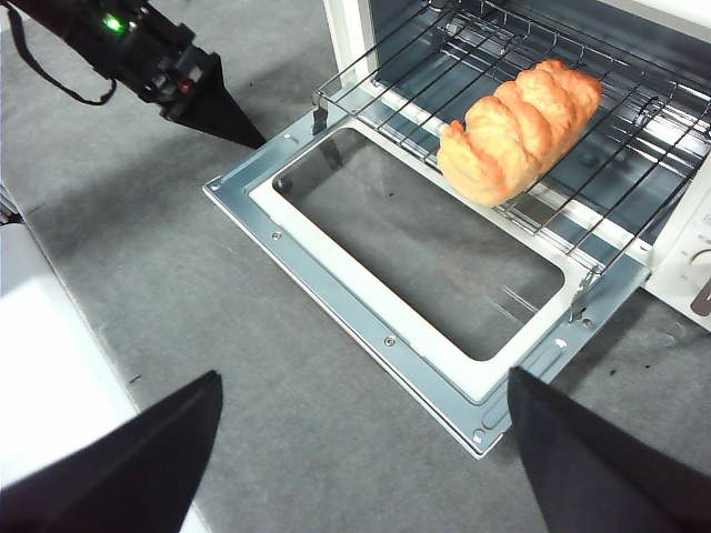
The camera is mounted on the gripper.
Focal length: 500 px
Q1. Can you tell if your hand is to the left of the oven at (458, 291)? Answer in JSON.
A1. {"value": true}

Q2. Is the bread at (522, 128) to be moved right or left in the image to line up with the gripper, which stays still? Answer in JSON.
A2. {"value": "left"}

Q3. Determine whether a 40cm forward translation of the gripper moves the fingertips beyond the point level with the bread at (522, 128). Answer in JSON.
A3. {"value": true}

Q4. For moving the oven at (458, 291) to the bread at (522, 128), state the direction in the image: up or down. Answer in JSON.
A4. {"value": "up"}

